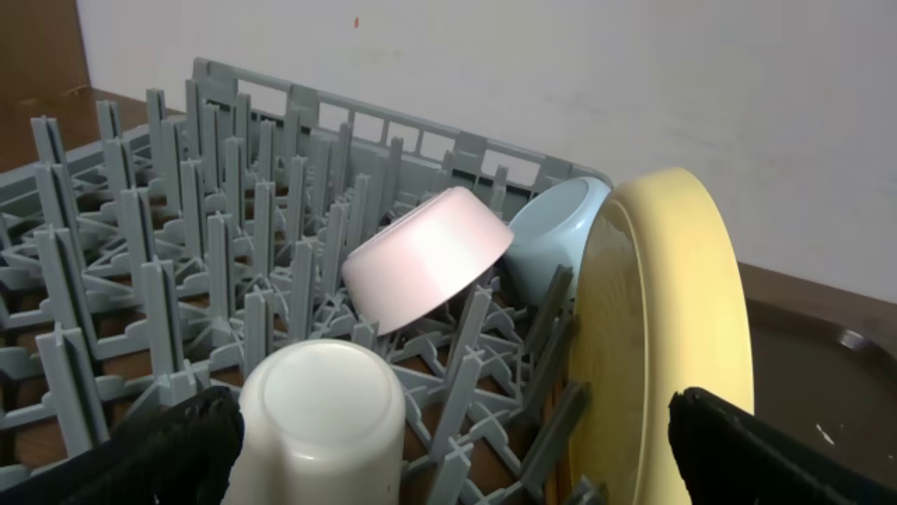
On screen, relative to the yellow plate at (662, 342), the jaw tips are lower.
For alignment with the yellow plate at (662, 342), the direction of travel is right.
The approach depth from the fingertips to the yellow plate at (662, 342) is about 4 cm.
